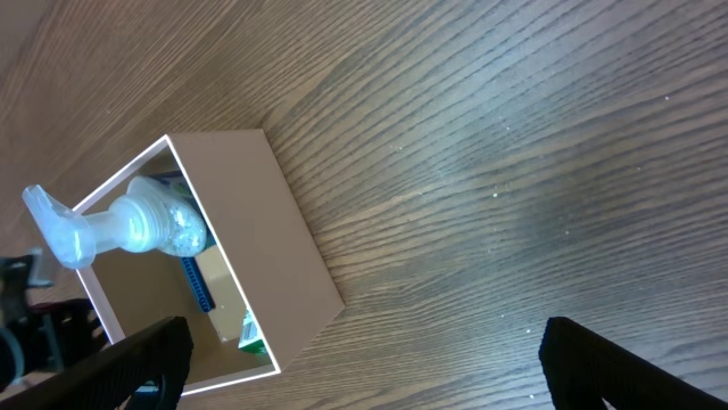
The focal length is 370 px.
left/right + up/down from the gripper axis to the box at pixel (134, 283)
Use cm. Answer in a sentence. To center the box at pixel (134, 283) on the tool axis, the gripper moves 23.4 cm left and 16.0 cm down.
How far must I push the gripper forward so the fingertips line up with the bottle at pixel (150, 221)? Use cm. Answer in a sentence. To be level with the bottle at pixel (150, 221), the gripper must still advance 15.4 cm.
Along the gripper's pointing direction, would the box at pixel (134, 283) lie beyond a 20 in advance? No.
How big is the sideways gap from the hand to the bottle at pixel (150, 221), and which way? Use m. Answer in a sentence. Measured sideways from the fingers, the position of the bottle at pixel (150, 221) is 0.147 m left.
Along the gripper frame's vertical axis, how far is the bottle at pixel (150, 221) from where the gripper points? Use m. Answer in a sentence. The gripper's vertical error to the bottle at pixel (150, 221), expressed in its own frame, is 0.046 m down.
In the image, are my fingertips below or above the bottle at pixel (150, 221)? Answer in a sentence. The fingertips appear below the bottle at pixel (150, 221) in the image.
